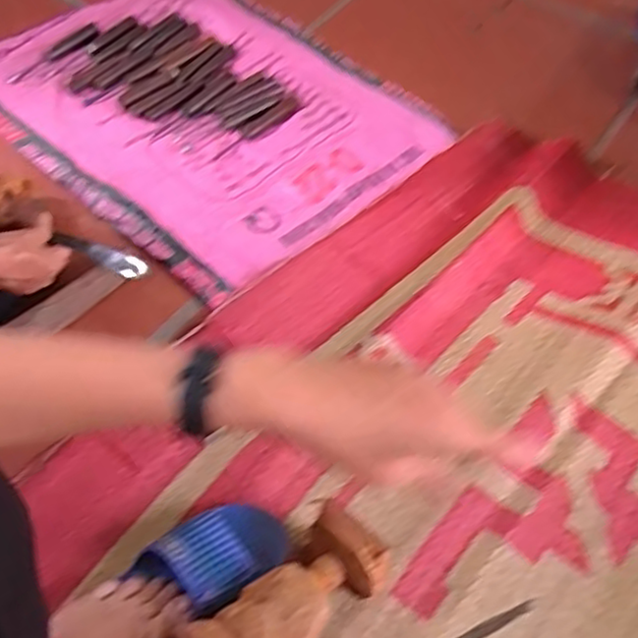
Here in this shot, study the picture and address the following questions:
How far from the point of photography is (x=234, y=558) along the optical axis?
62.8cm

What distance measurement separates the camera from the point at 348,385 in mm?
375

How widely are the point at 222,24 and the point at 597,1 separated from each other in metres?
0.673

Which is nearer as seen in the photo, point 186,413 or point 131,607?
point 186,413

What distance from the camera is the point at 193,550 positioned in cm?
61.9

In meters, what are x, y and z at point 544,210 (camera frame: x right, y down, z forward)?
(0.297, -0.145, 0.930)

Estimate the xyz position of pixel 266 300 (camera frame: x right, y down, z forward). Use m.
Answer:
(-0.064, -0.023, 0.822)

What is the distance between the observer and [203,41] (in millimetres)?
1102

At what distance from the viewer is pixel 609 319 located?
84.5 centimetres

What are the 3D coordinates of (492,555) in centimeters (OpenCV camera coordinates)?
(16.5, 22.7, 68.1)

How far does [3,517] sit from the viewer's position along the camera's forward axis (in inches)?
10.33

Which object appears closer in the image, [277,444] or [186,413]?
[186,413]

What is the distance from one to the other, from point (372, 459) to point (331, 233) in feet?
1.793

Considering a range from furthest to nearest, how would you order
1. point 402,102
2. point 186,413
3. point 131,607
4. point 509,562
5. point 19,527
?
point 402,102
point 509,562
point 131,607
point 186,413
point 19,527

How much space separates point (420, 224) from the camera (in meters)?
0.903

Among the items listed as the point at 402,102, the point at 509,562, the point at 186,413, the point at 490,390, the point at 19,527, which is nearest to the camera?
the point at 19,527

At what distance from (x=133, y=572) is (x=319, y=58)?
81.8 centimetres

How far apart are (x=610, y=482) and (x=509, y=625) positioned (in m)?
0.187

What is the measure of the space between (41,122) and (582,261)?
77.1cm

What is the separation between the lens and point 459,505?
70.3 cm

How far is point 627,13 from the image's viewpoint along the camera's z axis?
1.209 metres

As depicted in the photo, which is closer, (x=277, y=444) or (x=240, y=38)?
(x=277, y=444)

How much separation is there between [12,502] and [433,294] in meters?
0.622
